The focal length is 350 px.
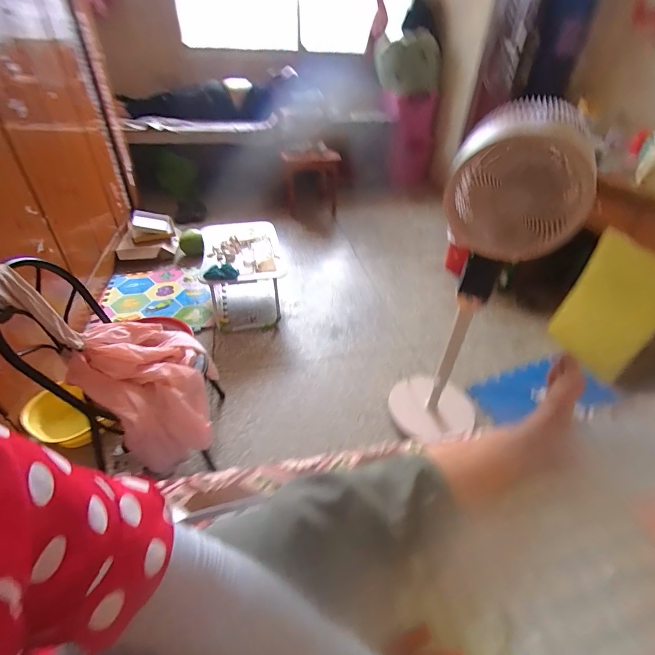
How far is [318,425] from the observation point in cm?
122.4

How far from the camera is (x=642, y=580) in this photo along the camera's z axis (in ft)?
1.570

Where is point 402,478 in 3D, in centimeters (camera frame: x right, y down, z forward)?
(10.4, 21.0, 49.2)

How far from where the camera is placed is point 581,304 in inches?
59.12

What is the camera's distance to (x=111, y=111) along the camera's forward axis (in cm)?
183.6

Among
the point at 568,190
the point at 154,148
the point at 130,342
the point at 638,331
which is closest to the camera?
the point at 568,190

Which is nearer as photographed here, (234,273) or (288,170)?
(234,273)

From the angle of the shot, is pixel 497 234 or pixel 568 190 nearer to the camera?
pixel 568 190

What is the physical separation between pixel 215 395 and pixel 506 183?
1126mm

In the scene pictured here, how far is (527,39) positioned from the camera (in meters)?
1.852

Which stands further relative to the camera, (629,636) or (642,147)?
(642,147)

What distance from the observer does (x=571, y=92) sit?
1681mm

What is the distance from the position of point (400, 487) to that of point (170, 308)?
4.887 feet

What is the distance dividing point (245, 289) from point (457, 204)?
112.4 cm

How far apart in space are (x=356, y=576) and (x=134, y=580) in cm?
29.0

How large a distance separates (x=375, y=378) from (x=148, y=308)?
1.097 m

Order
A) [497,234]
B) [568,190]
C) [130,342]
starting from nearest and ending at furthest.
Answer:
[568,190], [497,234], [130,342]

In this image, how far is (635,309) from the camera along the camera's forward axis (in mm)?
1355

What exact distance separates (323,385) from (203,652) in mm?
1041

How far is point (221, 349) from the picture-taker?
1515 mm

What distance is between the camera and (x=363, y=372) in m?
1.389

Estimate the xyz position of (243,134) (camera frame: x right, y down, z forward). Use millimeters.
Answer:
(-600, -1371, 2511)

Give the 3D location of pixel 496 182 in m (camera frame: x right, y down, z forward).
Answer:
(0.333, -0.286, 0.695)
